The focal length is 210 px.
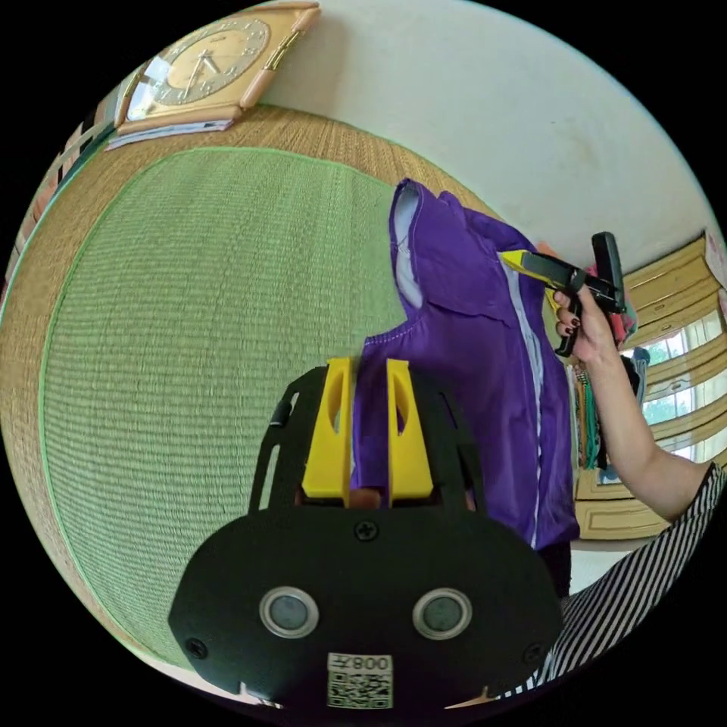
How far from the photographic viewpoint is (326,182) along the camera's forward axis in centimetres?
21.6

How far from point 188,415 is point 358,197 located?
1.038ft

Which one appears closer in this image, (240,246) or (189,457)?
(189,457)

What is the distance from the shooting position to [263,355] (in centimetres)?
15.3

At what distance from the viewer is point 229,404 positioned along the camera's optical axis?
0.14 meters

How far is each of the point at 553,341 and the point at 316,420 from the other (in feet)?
2.50

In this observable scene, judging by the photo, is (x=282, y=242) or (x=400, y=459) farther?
(x=282, y=242)

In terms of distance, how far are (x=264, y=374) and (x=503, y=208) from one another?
2.893 ft

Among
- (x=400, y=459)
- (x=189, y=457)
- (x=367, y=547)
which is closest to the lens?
(x=367, y=547)

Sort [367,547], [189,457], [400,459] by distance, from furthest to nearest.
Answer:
1. [189,457]
2. [400,459]
3. [367,547]

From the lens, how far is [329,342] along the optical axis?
0.18 metres

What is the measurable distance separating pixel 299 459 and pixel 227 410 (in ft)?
0.33

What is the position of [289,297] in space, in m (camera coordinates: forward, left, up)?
(0.170, 0.067, 0.063)

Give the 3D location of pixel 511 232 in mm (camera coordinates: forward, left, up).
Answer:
(367, -337, 324)

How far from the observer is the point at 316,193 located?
0.20 m

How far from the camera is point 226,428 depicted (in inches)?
5.14

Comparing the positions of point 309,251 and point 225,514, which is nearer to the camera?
point 225,514

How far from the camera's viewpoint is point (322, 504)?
6.1cm

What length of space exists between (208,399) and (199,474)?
0.182 feet

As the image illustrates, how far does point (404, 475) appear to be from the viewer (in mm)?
67

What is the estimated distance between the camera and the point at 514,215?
1.776 feet

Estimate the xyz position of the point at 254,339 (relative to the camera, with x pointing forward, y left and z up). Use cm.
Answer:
(15.1, 8.9, 2.5)
